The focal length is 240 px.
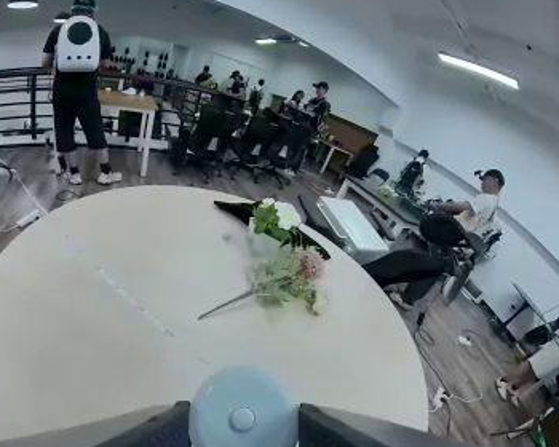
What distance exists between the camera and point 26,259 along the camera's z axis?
1.034 feet

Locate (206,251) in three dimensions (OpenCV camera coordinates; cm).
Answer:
(-17.1, 6.2, 55.3)

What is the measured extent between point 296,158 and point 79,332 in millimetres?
3558

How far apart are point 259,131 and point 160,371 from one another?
117.29 inches

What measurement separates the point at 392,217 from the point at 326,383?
1.90 metres

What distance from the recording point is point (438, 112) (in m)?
4.35

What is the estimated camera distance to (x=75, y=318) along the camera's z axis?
10.78 inches

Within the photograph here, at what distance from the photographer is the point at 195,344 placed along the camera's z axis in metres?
0.33

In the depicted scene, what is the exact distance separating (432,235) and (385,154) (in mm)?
5115

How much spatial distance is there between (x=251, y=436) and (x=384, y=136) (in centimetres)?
613.7

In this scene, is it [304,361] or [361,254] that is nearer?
[304,361]

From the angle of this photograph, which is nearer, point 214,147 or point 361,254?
point 361,254

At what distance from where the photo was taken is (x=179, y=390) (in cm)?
25.5

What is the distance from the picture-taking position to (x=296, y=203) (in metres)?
3.48

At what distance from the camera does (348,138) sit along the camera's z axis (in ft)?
19.59

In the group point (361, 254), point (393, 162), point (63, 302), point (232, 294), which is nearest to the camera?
point (63, 302)

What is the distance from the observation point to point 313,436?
78mm

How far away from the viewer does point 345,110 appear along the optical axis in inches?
221.72

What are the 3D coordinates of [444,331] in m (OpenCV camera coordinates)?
(1.876, 1.069, 2.277)

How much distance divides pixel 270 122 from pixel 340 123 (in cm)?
377.2

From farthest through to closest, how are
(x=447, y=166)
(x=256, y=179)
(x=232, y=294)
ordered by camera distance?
(x=447, y=166) → (x=256, y=179) → (x=232, y=294)

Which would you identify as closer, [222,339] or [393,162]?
[222,339]

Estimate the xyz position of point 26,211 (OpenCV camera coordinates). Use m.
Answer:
(-1.939, -0.235, 1.338)
